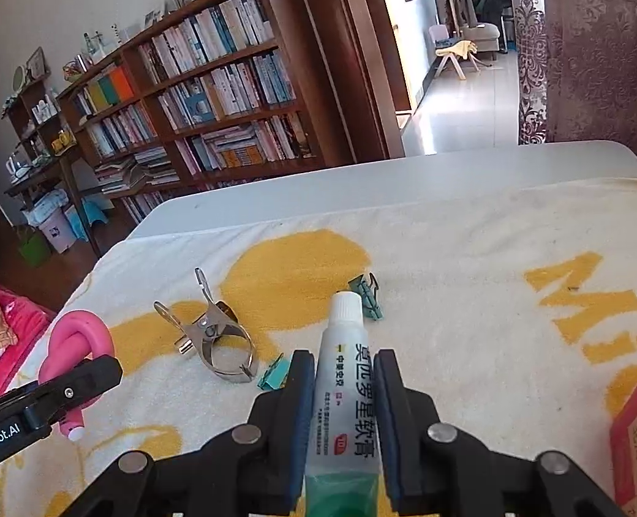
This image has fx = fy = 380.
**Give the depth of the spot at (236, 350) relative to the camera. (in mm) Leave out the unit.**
301

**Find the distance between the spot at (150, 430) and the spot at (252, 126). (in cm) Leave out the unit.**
140.7

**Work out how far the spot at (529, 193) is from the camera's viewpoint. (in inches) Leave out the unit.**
13.4

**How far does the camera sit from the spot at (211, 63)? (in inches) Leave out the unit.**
51.7

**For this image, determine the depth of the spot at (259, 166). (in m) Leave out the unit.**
1.585

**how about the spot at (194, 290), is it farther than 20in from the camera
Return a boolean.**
False

